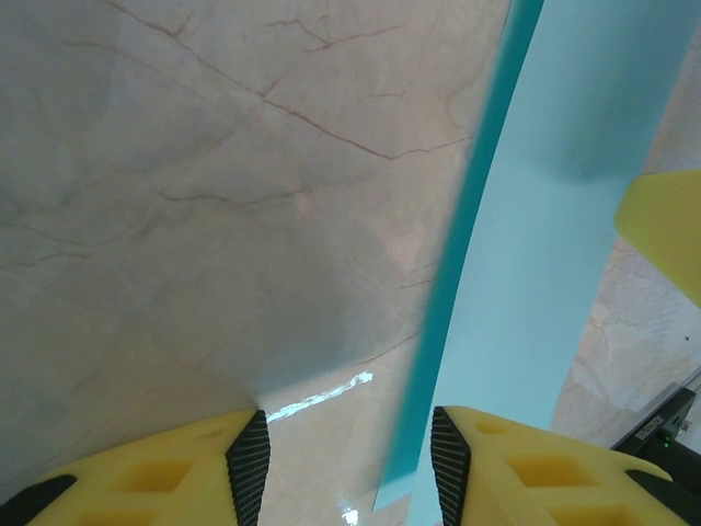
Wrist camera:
Depth ordering question: the spot at 380,392 in front of the spot at 584,219 relative to the camera? Yes
distance the spot at 349,249 and the spot at 273,159 26 mm
what's the real distance the spot at 148,59 to the spot at 380,392 91 mm
depth from camera for the spot at 273,159 72 mm
i need the depth for the spot at 148,59 56 mm
